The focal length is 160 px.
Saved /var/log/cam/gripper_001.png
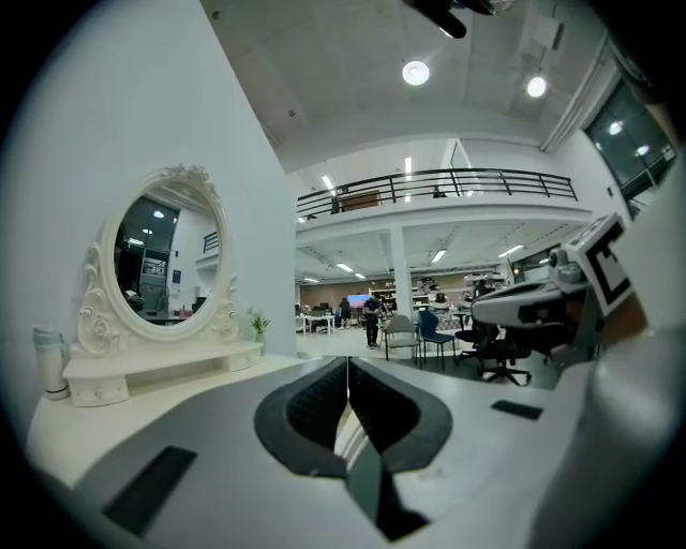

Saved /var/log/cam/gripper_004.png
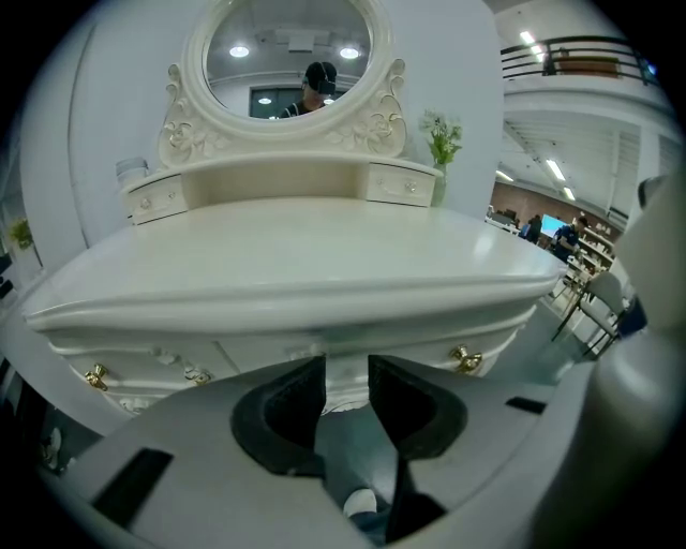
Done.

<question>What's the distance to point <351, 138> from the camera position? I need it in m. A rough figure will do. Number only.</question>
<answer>0.3</answer>
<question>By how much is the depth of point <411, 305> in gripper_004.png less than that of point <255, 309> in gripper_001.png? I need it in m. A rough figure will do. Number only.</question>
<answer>0.7</answer>
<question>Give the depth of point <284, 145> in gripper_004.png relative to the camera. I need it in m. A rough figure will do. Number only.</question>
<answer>0.3</answer>
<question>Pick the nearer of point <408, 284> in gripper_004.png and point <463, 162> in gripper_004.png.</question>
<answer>point <408, 284> in gripper_004.png</answer>
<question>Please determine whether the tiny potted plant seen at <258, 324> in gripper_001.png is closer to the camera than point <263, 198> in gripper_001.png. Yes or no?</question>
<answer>yes</answer>
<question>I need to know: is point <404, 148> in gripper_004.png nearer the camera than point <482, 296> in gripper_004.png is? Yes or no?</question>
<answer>no</answer>
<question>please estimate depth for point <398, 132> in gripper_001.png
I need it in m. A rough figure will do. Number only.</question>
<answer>3.1</answer>
